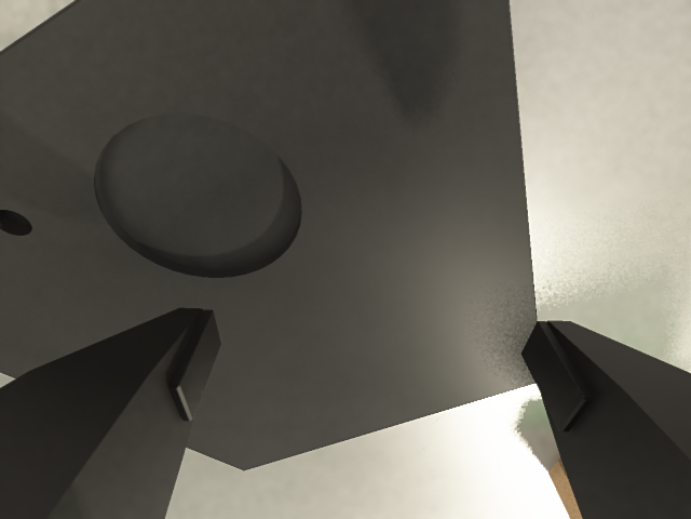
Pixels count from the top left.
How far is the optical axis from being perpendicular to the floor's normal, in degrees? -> roughly 46°
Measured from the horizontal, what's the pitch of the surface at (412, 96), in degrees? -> roughly 0°
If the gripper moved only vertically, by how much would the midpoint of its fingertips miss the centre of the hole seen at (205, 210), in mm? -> roughly 49 mm
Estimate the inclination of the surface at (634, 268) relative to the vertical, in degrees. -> roughly 90°
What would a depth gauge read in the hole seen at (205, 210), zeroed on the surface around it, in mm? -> roughly 3 mm
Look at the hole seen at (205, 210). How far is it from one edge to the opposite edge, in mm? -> roughly 48 mm
